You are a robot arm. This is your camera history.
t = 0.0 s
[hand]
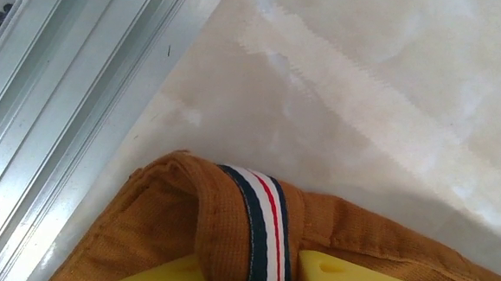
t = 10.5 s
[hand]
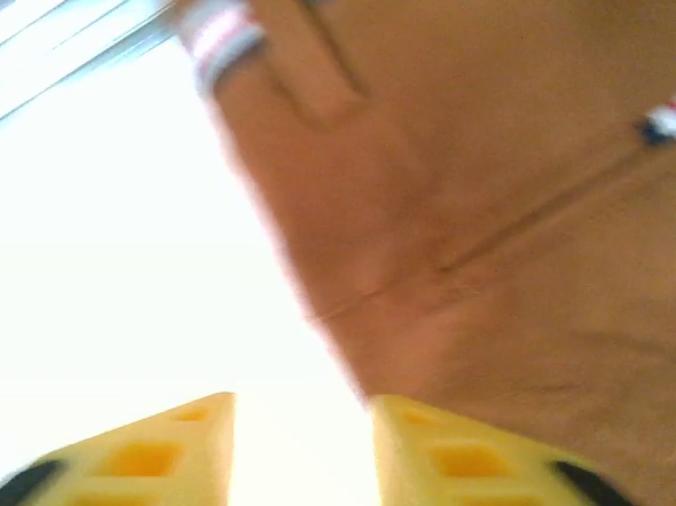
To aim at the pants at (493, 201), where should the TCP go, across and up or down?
right 5.8 centimeters, up 2.5 centimeters
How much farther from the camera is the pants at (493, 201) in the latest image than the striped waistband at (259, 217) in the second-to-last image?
6.3 centimeters
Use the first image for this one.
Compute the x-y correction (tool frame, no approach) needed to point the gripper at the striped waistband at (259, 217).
left 0.1 centimeters, up 2.4 centimeters
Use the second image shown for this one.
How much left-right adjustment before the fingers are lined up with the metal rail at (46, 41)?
left 9.0 centimeters
